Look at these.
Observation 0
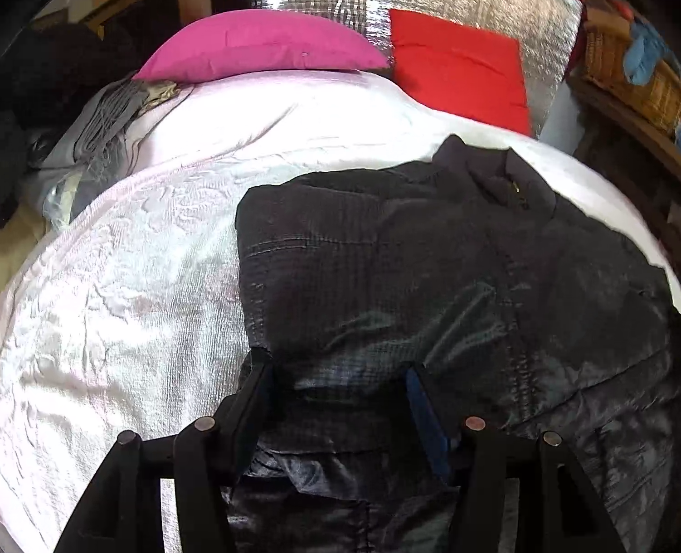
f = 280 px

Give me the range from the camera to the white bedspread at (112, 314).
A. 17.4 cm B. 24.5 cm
A

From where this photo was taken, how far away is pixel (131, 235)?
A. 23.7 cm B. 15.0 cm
A

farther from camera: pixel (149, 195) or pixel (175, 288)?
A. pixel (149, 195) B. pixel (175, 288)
A

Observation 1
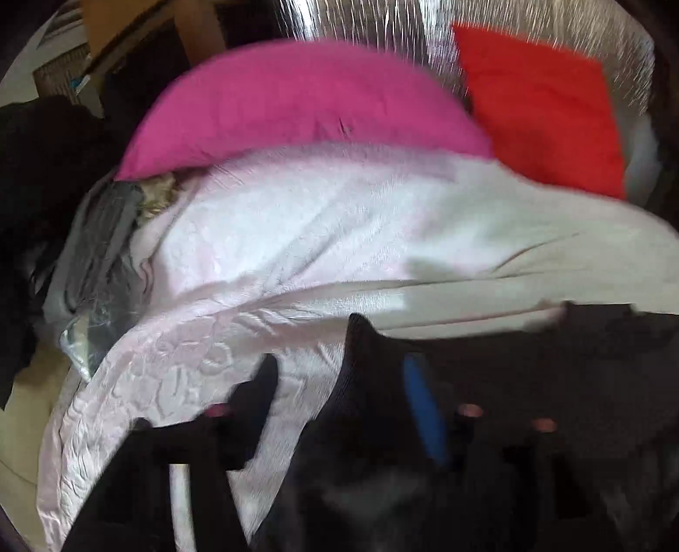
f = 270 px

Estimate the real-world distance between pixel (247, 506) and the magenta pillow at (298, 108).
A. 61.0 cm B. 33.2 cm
B

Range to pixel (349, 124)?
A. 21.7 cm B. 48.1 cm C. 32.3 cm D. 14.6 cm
A

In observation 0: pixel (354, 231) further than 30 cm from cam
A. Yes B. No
B

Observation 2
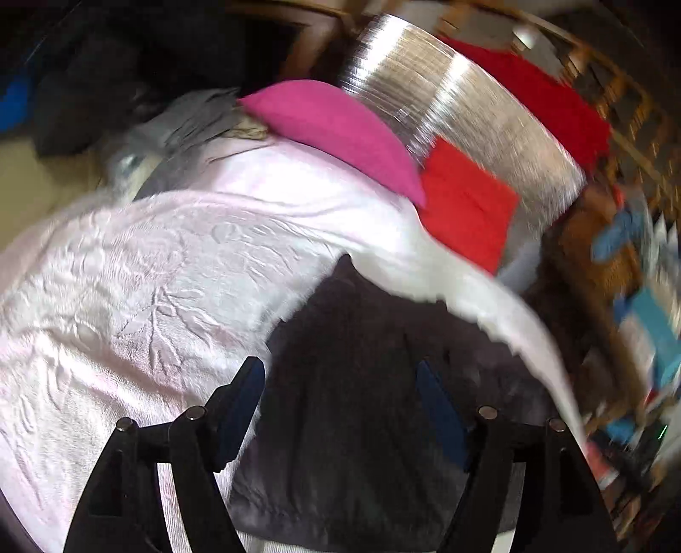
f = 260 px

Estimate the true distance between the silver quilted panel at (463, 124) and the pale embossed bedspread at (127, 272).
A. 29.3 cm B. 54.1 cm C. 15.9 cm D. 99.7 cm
D

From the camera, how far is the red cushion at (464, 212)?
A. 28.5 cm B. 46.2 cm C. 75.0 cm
C

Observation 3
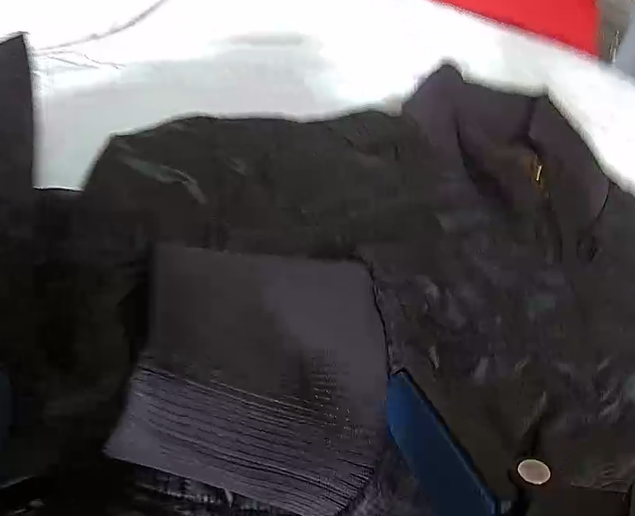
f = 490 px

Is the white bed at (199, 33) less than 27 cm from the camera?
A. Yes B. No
B

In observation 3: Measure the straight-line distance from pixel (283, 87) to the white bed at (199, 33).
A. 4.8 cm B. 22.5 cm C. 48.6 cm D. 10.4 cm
D

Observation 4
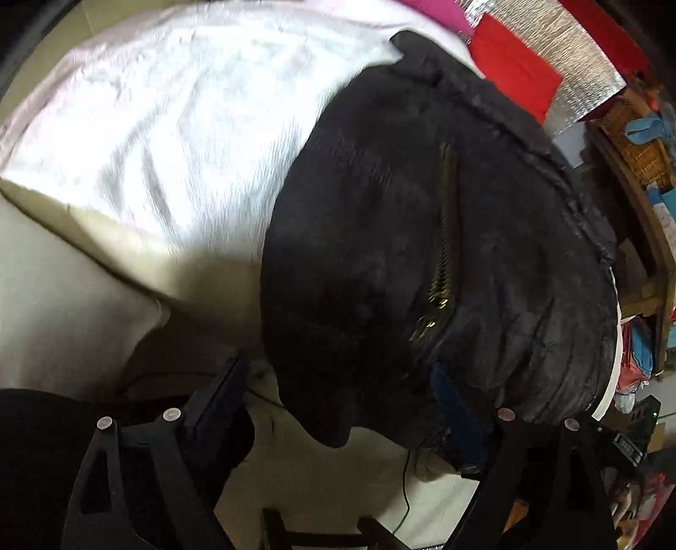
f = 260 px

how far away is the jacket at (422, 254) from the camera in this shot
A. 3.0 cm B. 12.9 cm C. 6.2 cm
B

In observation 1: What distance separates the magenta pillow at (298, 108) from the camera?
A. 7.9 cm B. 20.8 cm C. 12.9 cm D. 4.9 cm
B

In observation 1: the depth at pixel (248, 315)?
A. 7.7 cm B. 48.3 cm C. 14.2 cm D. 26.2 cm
D

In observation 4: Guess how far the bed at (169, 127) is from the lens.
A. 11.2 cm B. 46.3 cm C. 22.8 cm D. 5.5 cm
A

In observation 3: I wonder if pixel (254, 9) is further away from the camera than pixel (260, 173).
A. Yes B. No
A

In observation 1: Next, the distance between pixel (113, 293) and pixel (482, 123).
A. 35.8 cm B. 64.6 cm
B

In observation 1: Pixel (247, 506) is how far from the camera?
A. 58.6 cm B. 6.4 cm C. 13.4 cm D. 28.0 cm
C

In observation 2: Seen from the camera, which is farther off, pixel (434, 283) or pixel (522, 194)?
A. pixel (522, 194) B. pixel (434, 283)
A

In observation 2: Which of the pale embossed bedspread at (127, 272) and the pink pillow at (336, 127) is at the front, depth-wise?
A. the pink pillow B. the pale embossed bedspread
B

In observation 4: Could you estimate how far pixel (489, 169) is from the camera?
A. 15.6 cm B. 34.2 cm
A

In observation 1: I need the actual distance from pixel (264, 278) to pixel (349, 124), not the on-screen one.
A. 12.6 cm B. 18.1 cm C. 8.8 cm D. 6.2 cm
B

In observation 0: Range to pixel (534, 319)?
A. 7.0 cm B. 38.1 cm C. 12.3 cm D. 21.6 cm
C

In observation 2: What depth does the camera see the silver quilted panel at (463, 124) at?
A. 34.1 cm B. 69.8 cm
B

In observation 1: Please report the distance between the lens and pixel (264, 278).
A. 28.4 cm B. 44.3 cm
A

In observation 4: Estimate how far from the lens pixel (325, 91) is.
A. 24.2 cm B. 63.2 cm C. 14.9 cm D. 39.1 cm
C

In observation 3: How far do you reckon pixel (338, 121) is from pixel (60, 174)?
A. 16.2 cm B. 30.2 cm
A

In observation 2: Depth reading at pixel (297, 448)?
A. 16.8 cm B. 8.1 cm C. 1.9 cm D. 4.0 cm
A

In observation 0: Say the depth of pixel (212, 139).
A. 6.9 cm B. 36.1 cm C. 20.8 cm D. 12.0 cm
B

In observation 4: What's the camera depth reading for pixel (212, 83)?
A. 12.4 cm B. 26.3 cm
A

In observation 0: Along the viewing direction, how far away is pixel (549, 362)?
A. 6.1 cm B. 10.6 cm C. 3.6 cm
B

